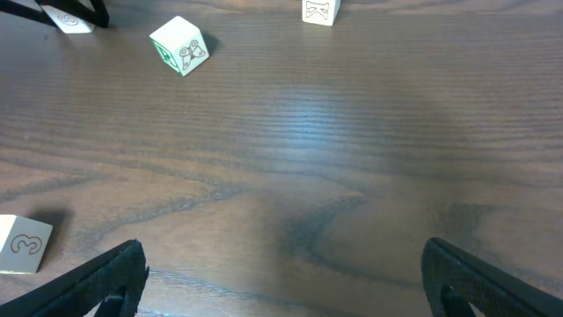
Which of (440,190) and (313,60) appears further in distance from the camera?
(313,60)

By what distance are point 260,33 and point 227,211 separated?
0.544 ft

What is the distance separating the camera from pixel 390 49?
0.239 m

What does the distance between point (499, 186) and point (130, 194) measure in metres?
0.244

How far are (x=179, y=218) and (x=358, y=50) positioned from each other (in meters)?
0.193

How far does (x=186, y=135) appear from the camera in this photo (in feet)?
0.705

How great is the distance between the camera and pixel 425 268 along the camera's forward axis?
0.092m

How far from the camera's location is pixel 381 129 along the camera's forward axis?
8.09 inches

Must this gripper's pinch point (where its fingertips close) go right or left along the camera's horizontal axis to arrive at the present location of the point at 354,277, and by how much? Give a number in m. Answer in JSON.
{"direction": "right", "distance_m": 0.044}

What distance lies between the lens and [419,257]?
0.165 metres

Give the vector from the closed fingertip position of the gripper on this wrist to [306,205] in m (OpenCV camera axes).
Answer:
(0.018, -0.004, 0.089)

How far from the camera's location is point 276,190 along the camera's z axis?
19.0 centimetres

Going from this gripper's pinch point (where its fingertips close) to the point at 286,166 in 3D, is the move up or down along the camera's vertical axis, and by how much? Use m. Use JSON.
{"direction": "up", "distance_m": 0.028}

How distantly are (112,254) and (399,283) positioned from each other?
147mm

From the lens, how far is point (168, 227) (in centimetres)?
18.4

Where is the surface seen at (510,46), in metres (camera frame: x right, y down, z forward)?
(0.189, -0.091, 0.231)

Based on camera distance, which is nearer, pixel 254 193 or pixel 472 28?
pixel 254 193

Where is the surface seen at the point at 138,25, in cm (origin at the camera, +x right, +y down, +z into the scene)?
(-13.7, -12.8, 27.6)

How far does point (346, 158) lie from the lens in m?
0.197

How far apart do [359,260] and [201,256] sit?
9.5 centimetres

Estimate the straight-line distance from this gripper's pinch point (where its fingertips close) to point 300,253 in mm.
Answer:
81

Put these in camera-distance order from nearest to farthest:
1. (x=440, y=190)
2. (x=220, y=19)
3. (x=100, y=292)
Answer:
1. (x=100, y=292)
2. (x=440, y=190)
3. (x=220, y=19)

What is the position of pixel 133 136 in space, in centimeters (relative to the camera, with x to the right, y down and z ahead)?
(-11.2, -1.6, 21.8)

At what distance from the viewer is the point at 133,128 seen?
0.221 m

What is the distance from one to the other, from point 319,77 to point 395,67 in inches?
2.44

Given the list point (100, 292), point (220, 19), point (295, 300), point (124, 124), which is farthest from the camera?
point (220, 19)

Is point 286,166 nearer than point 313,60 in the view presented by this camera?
Yes
